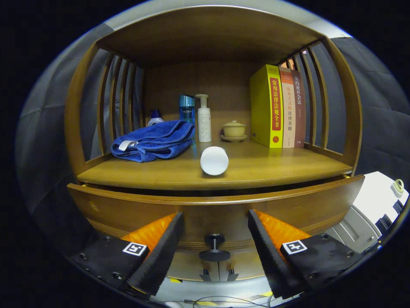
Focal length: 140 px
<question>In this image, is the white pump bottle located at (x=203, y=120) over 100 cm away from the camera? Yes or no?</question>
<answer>No</answer>
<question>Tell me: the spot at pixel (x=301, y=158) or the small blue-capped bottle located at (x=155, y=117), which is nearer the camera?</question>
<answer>The spot at pixel (x=301, y=158) is closest.</answer>
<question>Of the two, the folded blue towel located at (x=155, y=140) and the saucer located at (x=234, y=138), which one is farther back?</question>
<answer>I think the saucer.</answer>
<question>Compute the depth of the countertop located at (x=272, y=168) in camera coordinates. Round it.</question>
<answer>Roughly 21 cm.</answer>
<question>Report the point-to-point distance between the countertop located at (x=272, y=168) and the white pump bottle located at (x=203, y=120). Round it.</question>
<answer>They're about 34 cm apart.</answer>
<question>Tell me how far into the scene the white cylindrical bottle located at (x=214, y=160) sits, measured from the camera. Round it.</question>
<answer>About 19 cm from the camera.</answer>
